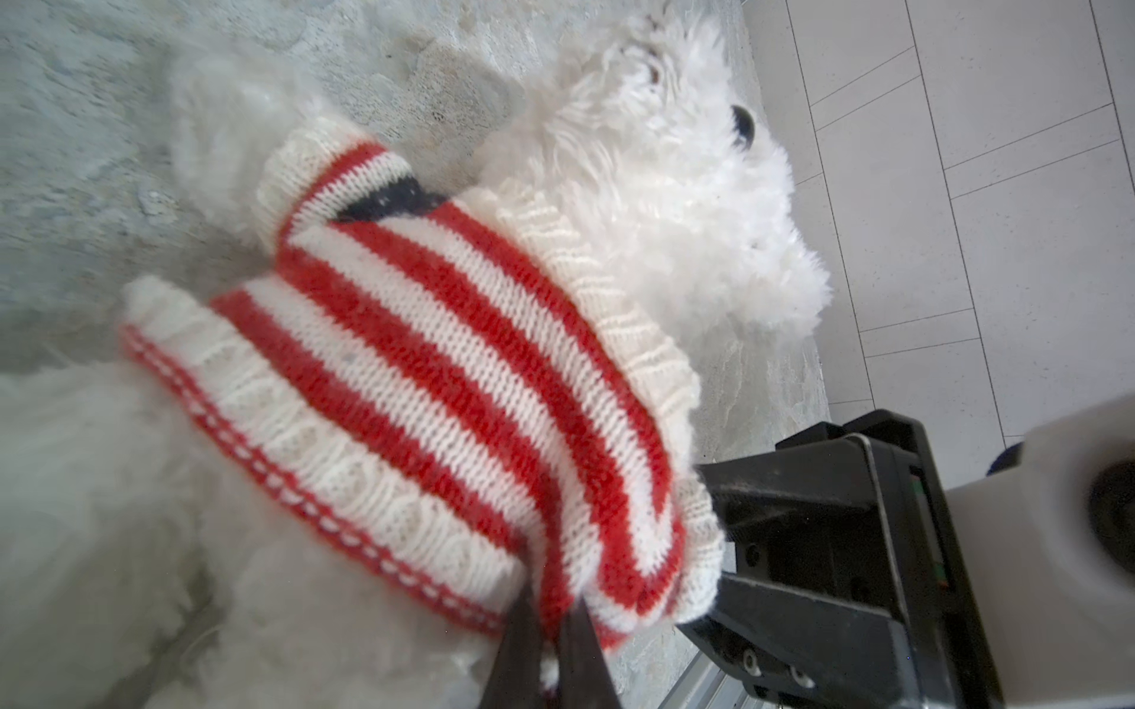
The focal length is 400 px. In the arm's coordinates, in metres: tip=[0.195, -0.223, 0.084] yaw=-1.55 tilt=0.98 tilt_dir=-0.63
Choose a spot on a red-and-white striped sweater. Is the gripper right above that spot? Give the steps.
Red-and-white striped sweater: at (442, 368)
Going straight down, the gripper lands at: (543, 606)
Gap right in the image ≈ -0.033 m
Gap up in the image ≈ 0.047 m
Image right, in the arm's axes = (cos(yaw), sin(yaw)) = (cos(-1.55), sin(-1.55)) = (0.021, -1.000)
Image up, in the arm's axes = (-sin(yaw), cos(yaw)) = (1.000, 0.021)
Move = gap right × image right + gap up × image up = -0.033 × (0.021, -1.000) + 0.047 × (1.000, 0.021) = (0.046, 0.034) m
New position = tip + move = (0.195, -0.223) + (0.046, 0.034) = (0.241, -0.189) m
Distance to move = √(0.046² + 0.034²) = 0.057 m
Lined up (within 0.02 m)? 0.057 ≥ 0.02, so no
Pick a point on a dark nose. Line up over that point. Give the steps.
Dark nose: at (743, 123)
Going straight down, the gripper lands at: (543, 606)
Gap right in the image ≈ 0.050 m
Gap up in the image ≈ 0.133 m
Image right, in the arm's axes = (cos(yaw), sin(yaw)) = (cos(-1.55), sin(-1.55)) = (0.021, -1.000)
Image up, in the arm's axes = (-sin(yaw), cos(yaw)) = (1.000, 0.021)
Move = gap right × image right + gap up × image up = 0.050 × (0.021, -1.000) + 0.133 × (1.000, 0.021) = (0.134, -0.047) m
New position = tip + move = (0.195, -0.223) + (0.134, -0.047) = (0.329, -0.270) m
Distance to move = √(0.134² + (-0.047)²) = 0.142 m
Lined up before moving (within 0.02 m)? 0.142 ≥ 0.02, so no
